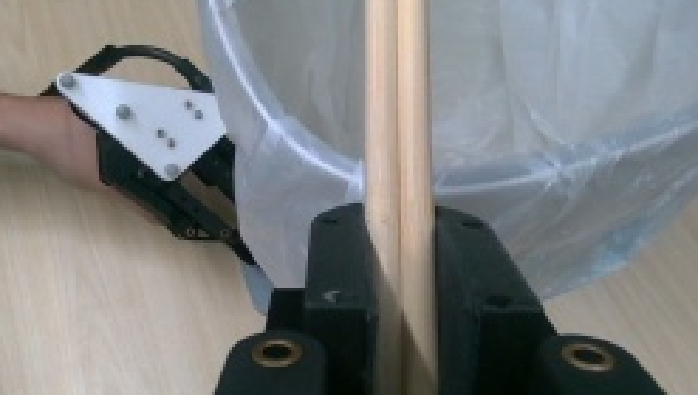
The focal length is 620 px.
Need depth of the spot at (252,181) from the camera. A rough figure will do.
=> 0.21m.
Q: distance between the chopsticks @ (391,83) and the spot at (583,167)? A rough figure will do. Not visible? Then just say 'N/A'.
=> 0.09m.
